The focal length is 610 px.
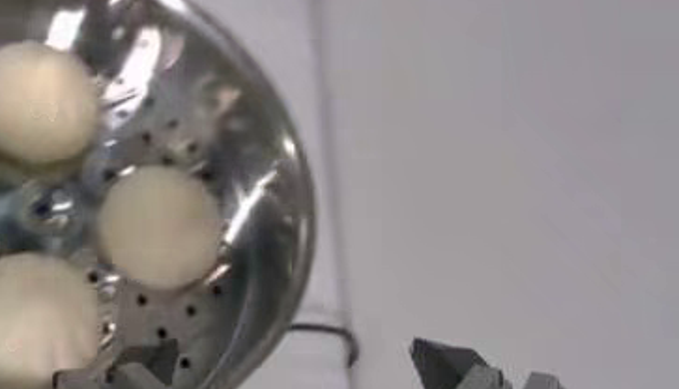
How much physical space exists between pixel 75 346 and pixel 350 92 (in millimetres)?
528

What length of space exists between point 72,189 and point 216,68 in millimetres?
125

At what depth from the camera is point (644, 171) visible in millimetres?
411

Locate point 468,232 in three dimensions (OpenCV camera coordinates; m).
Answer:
(0.105, 0.032, 0.525)

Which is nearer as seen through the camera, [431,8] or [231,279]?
[231,279]

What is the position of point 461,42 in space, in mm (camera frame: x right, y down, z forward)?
(113, -145, 602)

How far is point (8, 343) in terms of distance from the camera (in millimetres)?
261

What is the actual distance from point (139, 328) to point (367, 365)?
29.3 cm

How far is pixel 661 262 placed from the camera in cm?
38.6

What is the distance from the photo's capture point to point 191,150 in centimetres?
42.9

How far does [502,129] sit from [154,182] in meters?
0.301

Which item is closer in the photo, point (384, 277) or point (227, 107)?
point (227, 107)

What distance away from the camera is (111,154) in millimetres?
391

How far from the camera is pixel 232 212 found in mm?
401

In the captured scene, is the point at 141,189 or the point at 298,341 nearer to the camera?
the point at 141,189

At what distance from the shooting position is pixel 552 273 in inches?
17.54

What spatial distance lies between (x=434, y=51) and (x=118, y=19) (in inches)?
13.18

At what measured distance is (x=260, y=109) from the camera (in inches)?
15.55

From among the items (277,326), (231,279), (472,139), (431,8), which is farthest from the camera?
(431,8)

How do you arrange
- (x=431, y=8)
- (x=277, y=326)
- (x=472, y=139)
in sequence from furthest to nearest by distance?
(x=431, y=8) > (x=472, y=139) > (x=277, y=326)

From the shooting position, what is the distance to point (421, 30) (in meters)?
0.660

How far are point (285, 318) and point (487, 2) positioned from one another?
1.290 ft

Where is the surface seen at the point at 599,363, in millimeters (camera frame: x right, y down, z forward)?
(160, 106, 399)
